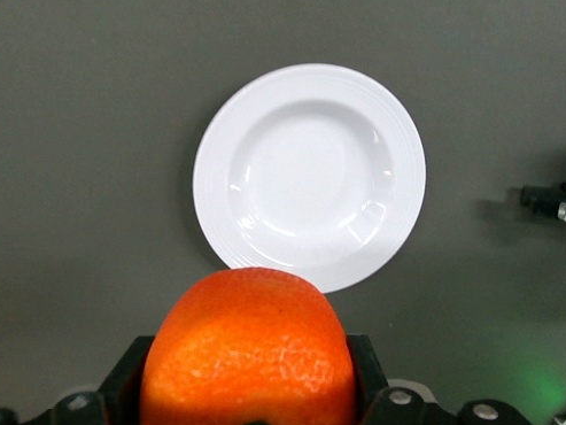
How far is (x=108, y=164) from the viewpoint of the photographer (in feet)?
1.357

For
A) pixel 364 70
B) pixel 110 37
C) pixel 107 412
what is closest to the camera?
pixel 107 412

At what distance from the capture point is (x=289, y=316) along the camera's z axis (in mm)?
128

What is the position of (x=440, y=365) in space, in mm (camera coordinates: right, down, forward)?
(190, 185, 538)

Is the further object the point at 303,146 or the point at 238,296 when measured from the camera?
the point at 303,146

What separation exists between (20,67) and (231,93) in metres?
0.183

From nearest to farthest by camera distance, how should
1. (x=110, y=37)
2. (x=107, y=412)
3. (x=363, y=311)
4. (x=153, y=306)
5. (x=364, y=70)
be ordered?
(x=107, y=412) < (x=110, y=37) < (x=364, y=70) < (x=153, y=306) < (x=363, y=311)

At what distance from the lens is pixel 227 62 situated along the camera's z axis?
0.404m

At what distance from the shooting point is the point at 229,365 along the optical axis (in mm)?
116

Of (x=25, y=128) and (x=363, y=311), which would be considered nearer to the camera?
(x=25, y=128)

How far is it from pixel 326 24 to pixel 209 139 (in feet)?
0.500

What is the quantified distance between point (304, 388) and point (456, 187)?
0.406m

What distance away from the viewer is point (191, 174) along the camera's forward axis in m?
0.429

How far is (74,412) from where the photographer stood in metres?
0.109

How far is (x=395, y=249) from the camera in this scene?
450 mm

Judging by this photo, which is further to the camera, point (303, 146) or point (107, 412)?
point (303, 146)

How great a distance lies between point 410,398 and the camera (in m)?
0.112

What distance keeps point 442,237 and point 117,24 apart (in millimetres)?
386

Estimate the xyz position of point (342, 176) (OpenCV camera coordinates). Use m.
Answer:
(0.059, -0.036, 0.443)

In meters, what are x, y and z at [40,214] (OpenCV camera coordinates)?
(-0.228, 0.002, 0.416)

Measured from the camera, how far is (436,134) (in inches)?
17.86

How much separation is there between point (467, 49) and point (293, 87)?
186mm

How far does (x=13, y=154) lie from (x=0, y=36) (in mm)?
101
